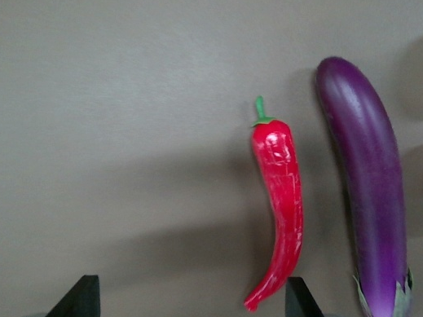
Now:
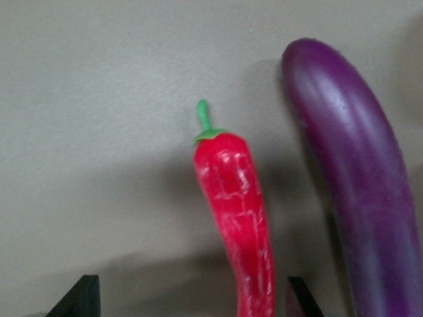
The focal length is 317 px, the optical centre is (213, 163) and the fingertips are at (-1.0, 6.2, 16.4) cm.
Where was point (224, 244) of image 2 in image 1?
[270, 197]
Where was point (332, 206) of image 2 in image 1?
[346, 174]
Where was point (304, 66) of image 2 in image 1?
[333, 76]
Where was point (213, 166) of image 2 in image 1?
[267, 142]
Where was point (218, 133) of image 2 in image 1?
[271, 119]
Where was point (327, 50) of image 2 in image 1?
[349, 66]
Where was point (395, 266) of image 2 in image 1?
[386, 214]
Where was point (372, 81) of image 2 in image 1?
[378, 88]
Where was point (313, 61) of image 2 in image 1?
[339, 73]
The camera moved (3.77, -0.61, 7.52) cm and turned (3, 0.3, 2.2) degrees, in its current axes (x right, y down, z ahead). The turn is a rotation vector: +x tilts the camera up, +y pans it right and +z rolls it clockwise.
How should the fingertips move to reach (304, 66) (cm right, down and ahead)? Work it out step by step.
In image 1: (333, 76)
Lens distortion: small
Corrected for the turn = (333, 76) rotated by (-3, -0.3, -2.2) degrees = (326, 89)
Shift in y = 89 - 66 = 23 px
Pixels from centre = 89 - 163 = -74 px
Depth = (focal length × move down - pixels from centre × move ahead) / shift = (317 × (-0.61) - (-74) × 7.52) / 23 = (-193.37 - (-556.48)) / 23 = 363.11 / 23 = 15.8 cm
Right of the camera = (x - centre x) × depth / focal length = (304 - 213) × 15.8 / 317 = 4.5 cm
Down from the camera = (y - centre y) × depth / focal length = (66 - 163) × 15.8 / 317 = -4.8 cm
From the fingertips = (right, down, depth) - fingertips = (4.5, -4.8, 15.8) - (-1.0, 6.2, 16.4) = (5.5, -11.0, -0.6) cm
Would the fingertips close on that exact spot? no
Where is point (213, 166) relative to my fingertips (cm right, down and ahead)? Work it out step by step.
In image 1: (267, 142)
Lens distortion: small
Corrected for the turn = (267, 142) rotated by (-3, -0.3, -2.2) degrees = (265, 157)
Shift in x = 265 - 213 = 52 px
Pixels from centre = 265 - 213 = 52 px
Depth = (focal length × move right - pixels from centre × move ahead) / shift = (317 × 3.77 - 52 × 7.52) / 52 = (1195.09 - 391.04) / 52 = 804.05 / 52 = 15.5 cm
Right of the camera = (x - centre x) × depth / focal length = (213 - 213) × 15.5 / 317 = 0.0 cm
Down from the camera = (y - centre y) × depth / focal length = (166 - 163) × 15.5 / 317 = 0.1 cm
From the fingertips = (right, down, depth) - fingertips = (0.0, 0.1, 15.5) - (-1.0, 6.2, 16.4) = (1.0, -6.1, -0.9) cm
Would the fingertips close on that exact spot? no
